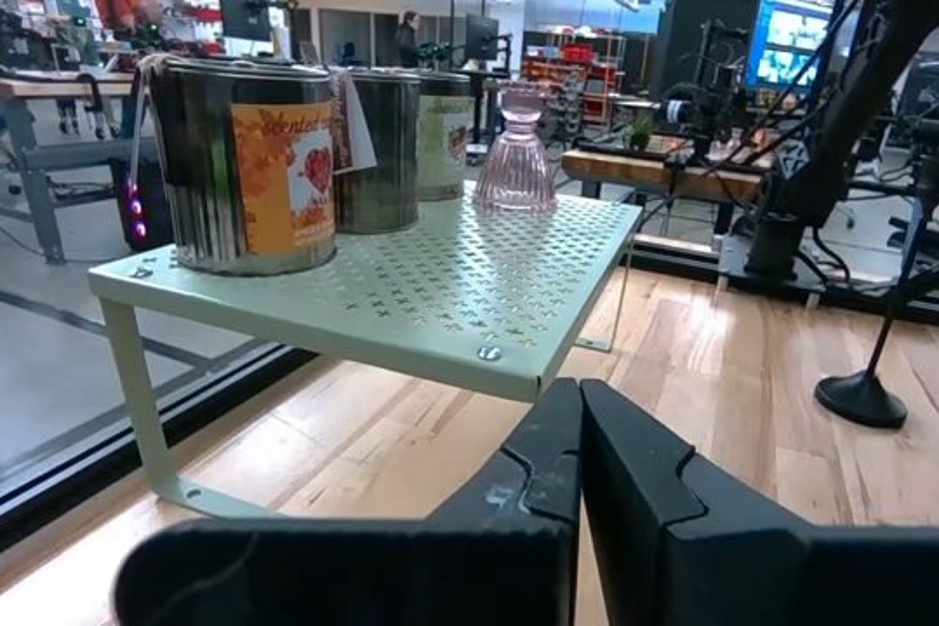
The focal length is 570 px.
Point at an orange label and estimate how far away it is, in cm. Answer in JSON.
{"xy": [282, 133], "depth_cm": 24.7}
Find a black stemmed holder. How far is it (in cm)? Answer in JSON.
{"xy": [854, 397], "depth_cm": 46.6}
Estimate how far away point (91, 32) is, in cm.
204.5
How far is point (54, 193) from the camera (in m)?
2.609
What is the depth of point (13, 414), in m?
1.534
